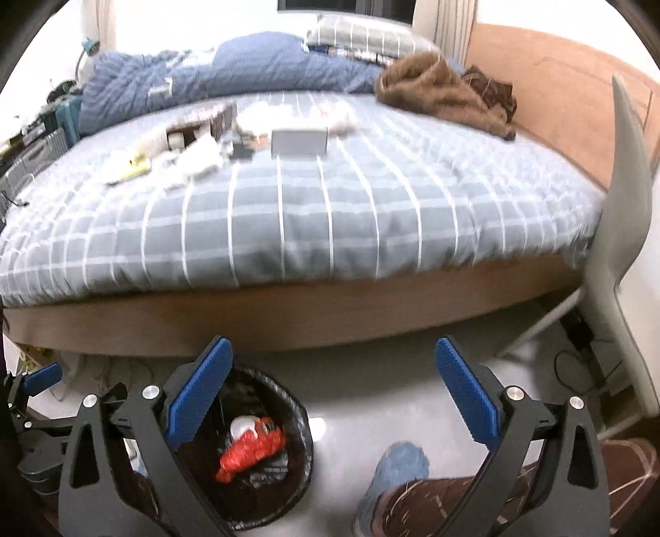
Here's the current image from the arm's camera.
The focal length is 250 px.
For my depth test, please say which of the dark snack box at (194, 128) and the grey checked cover at (330, 215) is the farther object. Answer in a sentence. Between the grey checked cover at (330, 215) and the dark snack box at (194, 128), the one that lies farther from the camera is the dark snack box.
For my depth test, please say which of the brown garment at (441, 95) and the bin at (303, 455) is the farther object. Answer in a sentence. Between the bin at (303, 455) and the brown garment at (441, 95), the one that lies farther from the camera is the brown garment.
For my depth test, please say which of the red bag at (252, 448) and the white box at (299, 143) is the farther object. Answer in a sentence. Between the white box at (299, 143) and the red bag at (252, 448), the one that lies farther from the camera is the red bag.
For my depth test, please say which of the spot at (143, 335) and the spot at (482, 134) is the farther object. Answer in a sentence. Between the spot at (482, 134) and the spot at (143, 335), the one that lies farther from the camera is the spot at (482, 134).
For my depth test, please say which of the spot at (477, 152) and the yellow wrapper at (128, 169) is the farther object. Answer in a sentence. Between the yellow wrapper at (128, 169) and the spot at (477, 152), the one that lies farther from the camera is the spot at (477, 152).
For my depth test, please say which of the spot at (349, 354) and the spot at (321, 137) is the farther object. Answer in a sentence. Between the spot at (321, 137) and the spot at (349, 354), the one that lies farther from the camera is the spot at (349, 354).
what is distance of the spot at (261, 448) to the camera
I need it in mm. Answer in a sentence. The spot at (261, 448) appears at a camera distance of 367 millimetres.
